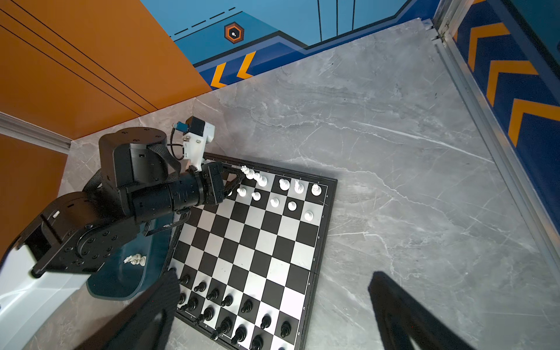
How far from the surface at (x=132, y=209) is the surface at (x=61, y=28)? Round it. around 43 centimeters
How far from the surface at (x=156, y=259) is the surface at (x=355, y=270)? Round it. around 39 centimeters
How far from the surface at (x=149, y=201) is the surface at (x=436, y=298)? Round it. around 44 centimeters
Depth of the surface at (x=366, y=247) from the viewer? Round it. around 34 centimeters
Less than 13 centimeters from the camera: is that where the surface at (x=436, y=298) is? no
